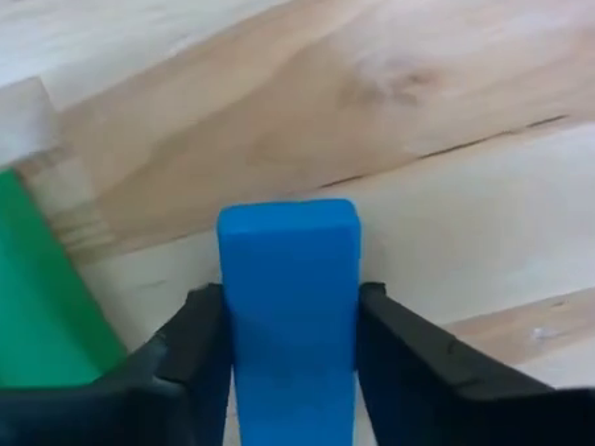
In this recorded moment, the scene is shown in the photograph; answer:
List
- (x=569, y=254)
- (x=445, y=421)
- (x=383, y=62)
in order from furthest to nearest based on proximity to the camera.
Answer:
(x=569, y=254), (x=383, y=62), (x=445, y=421)

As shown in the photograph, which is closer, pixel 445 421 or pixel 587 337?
pixel 445 421

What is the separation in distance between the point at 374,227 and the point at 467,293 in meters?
0.031

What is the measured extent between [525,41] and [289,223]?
0.059 m

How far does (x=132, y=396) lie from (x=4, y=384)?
0.079 meters

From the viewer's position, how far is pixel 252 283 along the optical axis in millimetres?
88

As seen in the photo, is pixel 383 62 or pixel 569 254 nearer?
pixel 383 62

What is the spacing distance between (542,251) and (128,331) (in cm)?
10.5

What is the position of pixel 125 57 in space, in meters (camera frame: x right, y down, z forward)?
(-0.034, -0.033, 0.082)

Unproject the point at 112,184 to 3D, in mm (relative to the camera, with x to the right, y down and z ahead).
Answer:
(-41, -9, 92)

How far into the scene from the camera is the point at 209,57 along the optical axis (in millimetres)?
84

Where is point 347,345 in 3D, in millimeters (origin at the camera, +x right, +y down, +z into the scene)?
(11, 27, 96)

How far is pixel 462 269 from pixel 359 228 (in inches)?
1.42

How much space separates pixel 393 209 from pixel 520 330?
5.1 cm

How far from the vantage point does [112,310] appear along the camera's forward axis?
0.105 metres

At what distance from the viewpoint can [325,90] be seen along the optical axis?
89 millimetres

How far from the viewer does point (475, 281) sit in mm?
110

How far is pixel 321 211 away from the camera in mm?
89

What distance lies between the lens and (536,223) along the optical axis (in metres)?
0.105

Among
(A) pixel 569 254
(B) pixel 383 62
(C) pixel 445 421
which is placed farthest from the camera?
(A) pixel 569 254

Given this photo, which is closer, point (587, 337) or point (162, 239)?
point (162, 239)

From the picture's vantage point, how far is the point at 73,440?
3.5cm

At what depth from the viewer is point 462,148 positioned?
9.6 centimetres
